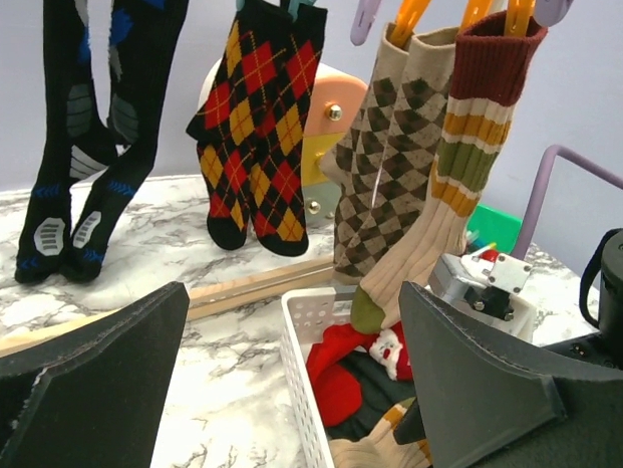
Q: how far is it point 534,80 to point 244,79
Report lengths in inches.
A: 25.4in.
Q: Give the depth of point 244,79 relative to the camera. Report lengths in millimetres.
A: 418mm.
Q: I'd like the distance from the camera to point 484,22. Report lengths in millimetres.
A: 240mm.
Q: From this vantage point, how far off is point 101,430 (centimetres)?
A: 8.7cm.
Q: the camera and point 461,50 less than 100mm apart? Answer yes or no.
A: No.
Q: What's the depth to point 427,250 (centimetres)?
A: 33.9cm.
